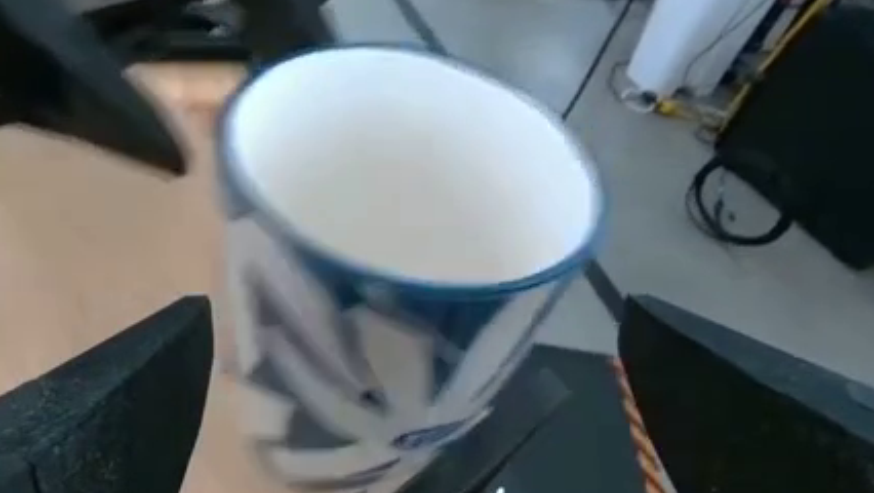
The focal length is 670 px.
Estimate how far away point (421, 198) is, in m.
0.142
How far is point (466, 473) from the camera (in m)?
0.176
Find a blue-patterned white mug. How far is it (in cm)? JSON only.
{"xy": [411, 183], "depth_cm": 14.4}
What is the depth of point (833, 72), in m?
1.824
